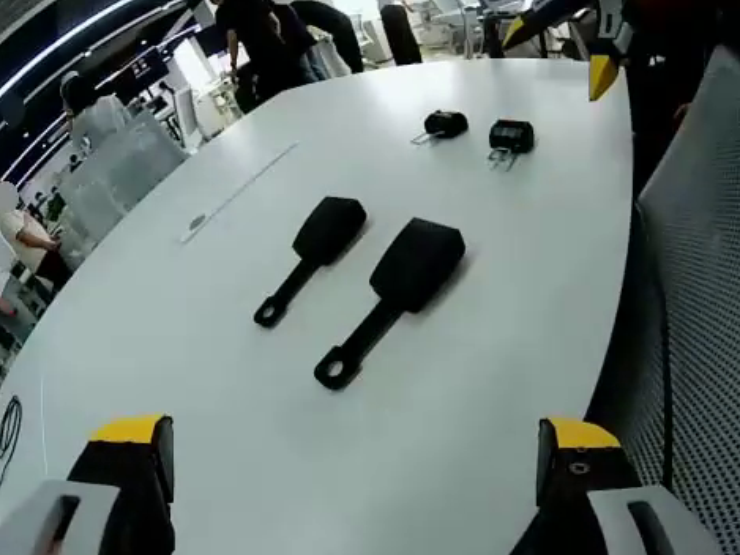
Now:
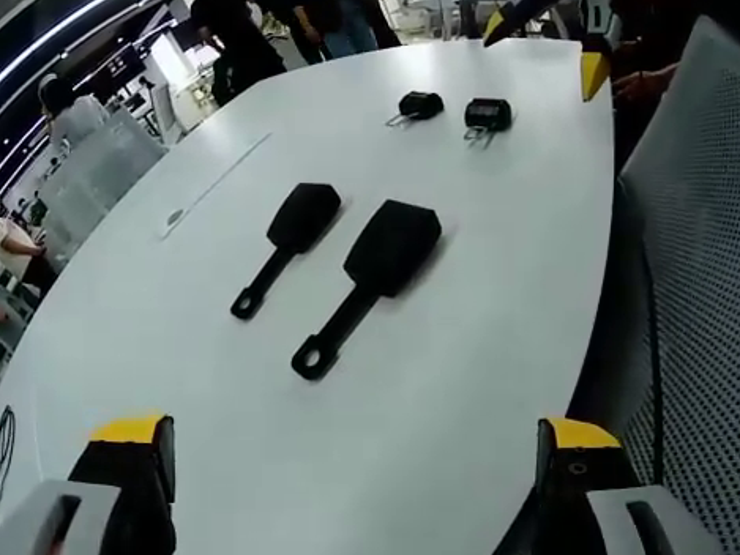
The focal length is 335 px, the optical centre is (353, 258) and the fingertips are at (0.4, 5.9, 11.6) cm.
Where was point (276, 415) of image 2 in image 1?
[294, 422]
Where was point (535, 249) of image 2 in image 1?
[555, 272]
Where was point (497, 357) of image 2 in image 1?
[516, 374]
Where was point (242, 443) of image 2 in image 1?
[258, 449]
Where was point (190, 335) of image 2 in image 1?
[210, 340]
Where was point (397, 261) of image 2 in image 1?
[421, 278]
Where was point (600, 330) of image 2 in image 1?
[615, 351]
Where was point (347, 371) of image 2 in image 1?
[369, 382]
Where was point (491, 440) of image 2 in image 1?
[506, 454]
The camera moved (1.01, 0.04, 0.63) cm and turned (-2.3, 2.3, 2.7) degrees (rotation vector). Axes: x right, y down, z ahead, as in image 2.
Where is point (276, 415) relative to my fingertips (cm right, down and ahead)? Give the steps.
Match in image 1: (294, 422)
Lens distortion: too large to triangulate
Estimated depth ≈ 22.1 cm
Right of the camera ≈ -5.6 cm
Down from the camera ≈ 11.5 cm
Offset = (right, down, depth) - fingertips = (-5.6, 11.5, 22.1) - (0.4, 5.9, 11.6) = (-6.0, 5.6, 10.5) cm
If I closed now, would that point be between the fingertips? no
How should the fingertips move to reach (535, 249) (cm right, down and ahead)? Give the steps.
Match in image 1: (555, 272)
Lens distortion: too large to triangulate
Estimated depth ≈ 22.7 cm
Right of the camera ≈ 13.7 cm
Down from the camera ≈ -0.7 cm
Offset = (right, down, depth) - fingertips = (13.7, -0.7, 22.7) - (0.4, 5.9, 11.6) = (13.3, -6.6, 11.1) cm
If I closed now, would that point be between the fingertips? no
